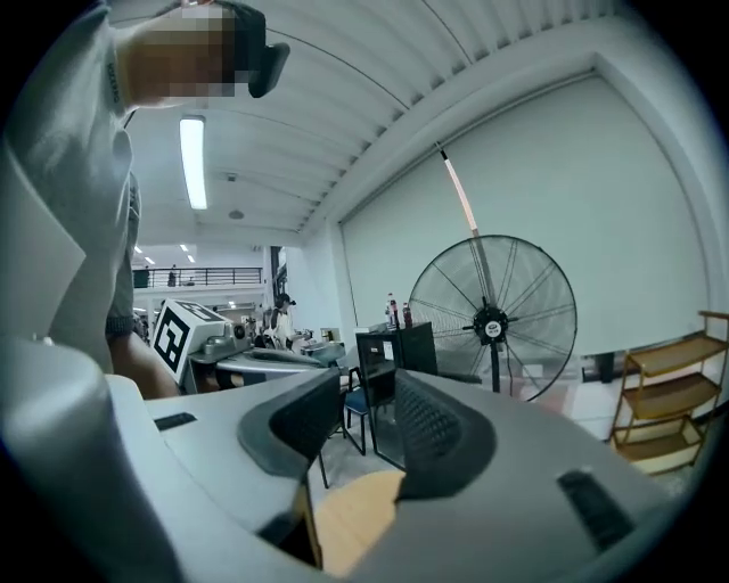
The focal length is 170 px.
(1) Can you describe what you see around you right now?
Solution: I'm in a bright, white-walled indoor space with a ribbed ceiling, seen through a wide fisheye lens with two dark textured gripper jaws in front of me. A person in a light top stands close by on the left, near a white object with a black-and-white square marker on it. Further off there are a black cabinet with bottles on top, a large fan, a tiered brown shelf cart on the right, and a railing in the background.
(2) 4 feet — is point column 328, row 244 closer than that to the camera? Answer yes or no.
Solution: No.
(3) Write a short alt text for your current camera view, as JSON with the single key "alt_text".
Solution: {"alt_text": "Fisheye view past two dark gripper jaws into a white indoor workspace with a person at left, a black cabinet, a large fan and a tiered cart."}
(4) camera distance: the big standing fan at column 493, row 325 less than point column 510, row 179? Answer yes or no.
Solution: Yes.
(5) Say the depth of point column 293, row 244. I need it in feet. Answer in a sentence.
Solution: In camera coordinates, point column 293, row 244 has a depth of 10.3 feet.
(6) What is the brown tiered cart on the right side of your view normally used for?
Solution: Holding or moving items
